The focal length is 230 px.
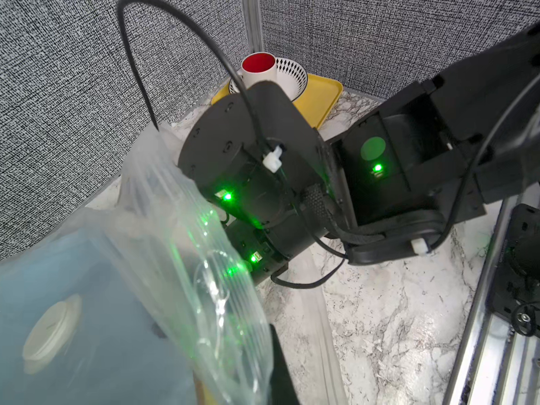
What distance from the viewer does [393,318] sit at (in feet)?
1.139

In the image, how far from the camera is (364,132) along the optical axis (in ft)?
0.502

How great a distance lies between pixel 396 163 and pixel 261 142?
0.086 metres

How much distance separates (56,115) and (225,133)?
1.681 feet

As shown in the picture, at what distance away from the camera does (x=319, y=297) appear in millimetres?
365

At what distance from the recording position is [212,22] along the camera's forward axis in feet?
1.998

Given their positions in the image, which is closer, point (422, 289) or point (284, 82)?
point (422, 289)

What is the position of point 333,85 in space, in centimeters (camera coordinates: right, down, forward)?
(16.3, -28.6, 60.3)

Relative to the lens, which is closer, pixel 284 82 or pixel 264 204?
pixel 264 204

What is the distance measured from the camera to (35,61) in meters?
0.368

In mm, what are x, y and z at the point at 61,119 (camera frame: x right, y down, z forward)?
(-417, -154, 426)

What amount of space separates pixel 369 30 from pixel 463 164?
58.2 centimetres

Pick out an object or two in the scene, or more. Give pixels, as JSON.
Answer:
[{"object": "bag", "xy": [171, 245]}, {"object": "white valve", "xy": [51, 329]}]

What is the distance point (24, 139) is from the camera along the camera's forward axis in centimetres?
39.3

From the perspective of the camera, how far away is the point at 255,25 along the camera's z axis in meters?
0.701

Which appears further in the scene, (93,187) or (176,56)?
(176,56)

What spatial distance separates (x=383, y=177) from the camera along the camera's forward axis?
14.2cm

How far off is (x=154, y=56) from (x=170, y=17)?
3.59 inches
